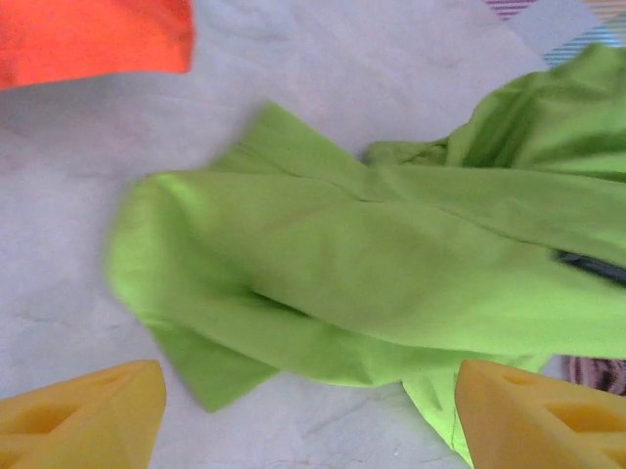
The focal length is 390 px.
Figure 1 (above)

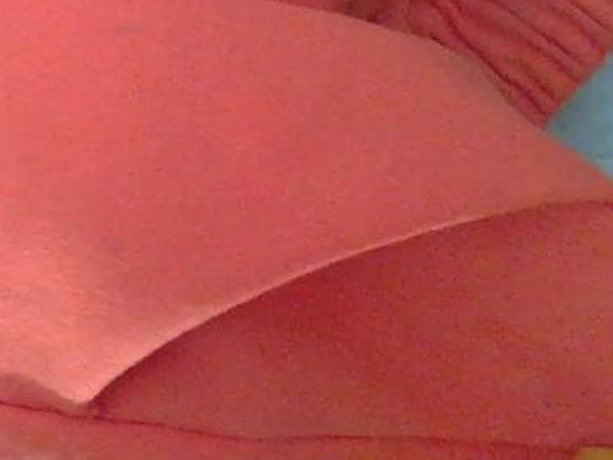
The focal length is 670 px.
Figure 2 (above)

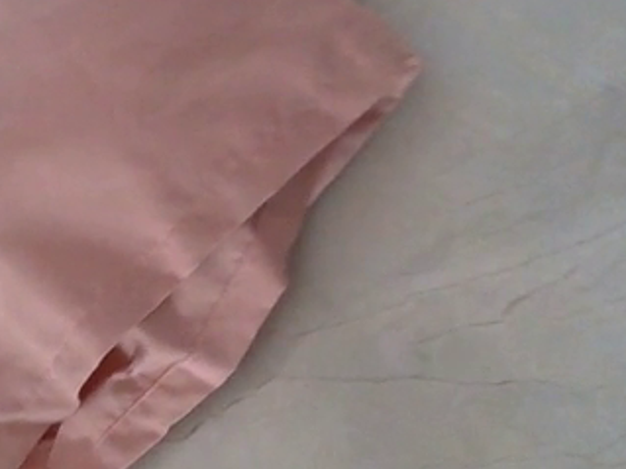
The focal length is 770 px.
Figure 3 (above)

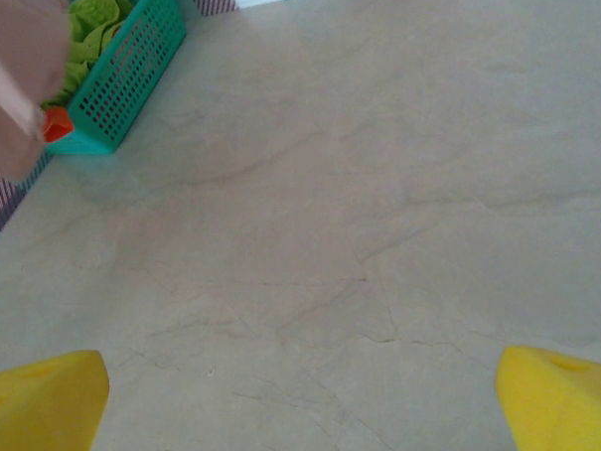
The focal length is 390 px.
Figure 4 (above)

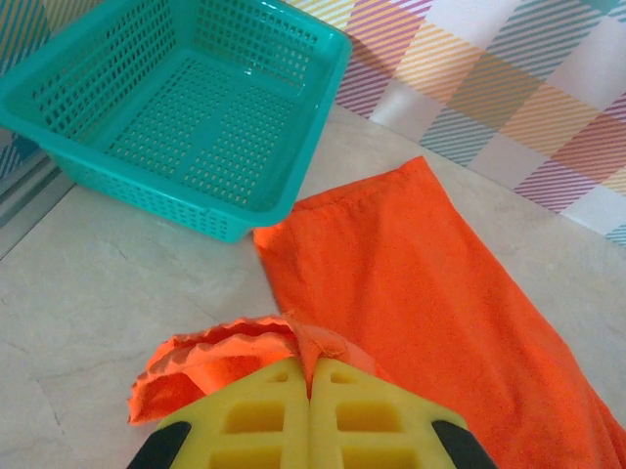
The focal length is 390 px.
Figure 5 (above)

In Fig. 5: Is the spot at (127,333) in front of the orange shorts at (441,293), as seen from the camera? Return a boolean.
true

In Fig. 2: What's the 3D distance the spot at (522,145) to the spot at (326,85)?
around 1.1 inches

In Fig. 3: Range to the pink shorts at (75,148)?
around 11.1 inches

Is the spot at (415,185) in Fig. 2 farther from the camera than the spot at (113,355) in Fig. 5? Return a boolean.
false

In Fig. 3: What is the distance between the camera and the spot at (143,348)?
around 11.8 inches

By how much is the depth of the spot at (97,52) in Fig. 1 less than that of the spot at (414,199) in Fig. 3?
4.7 inches

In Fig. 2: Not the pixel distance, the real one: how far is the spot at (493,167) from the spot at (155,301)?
around 1.9 inches

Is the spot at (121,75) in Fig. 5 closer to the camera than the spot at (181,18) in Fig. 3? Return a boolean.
false

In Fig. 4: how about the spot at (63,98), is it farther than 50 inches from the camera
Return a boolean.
false

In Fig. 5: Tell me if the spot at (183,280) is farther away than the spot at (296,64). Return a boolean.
false

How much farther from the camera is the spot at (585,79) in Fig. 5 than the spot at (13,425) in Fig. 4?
16.1 inches

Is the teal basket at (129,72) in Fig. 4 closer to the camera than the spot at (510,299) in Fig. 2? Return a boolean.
false

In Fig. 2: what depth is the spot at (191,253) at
around 3.4 inches

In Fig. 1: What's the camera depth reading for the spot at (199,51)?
around 10.7 inches

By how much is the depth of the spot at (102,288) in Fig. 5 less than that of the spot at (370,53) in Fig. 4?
4.5 inches

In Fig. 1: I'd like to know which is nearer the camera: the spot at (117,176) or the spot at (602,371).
the spot at (117,176)

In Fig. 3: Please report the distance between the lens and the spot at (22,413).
around 12.9 inches

